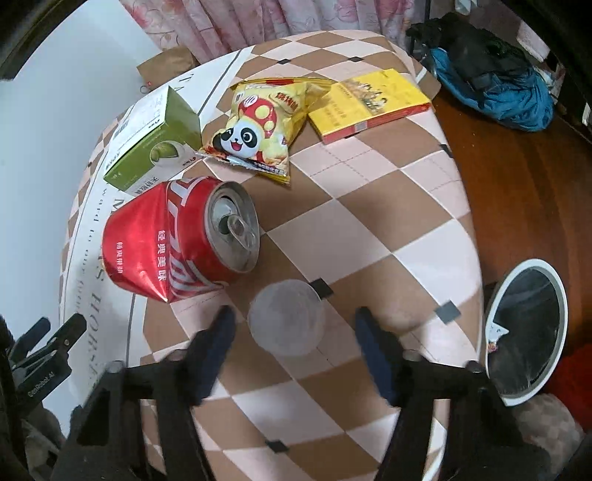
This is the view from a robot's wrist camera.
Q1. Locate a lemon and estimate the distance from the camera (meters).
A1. I can't spot any lemon.

Q2. Say the depth of the crushed red can. (in meters)
A2. That's 0.102 meters.

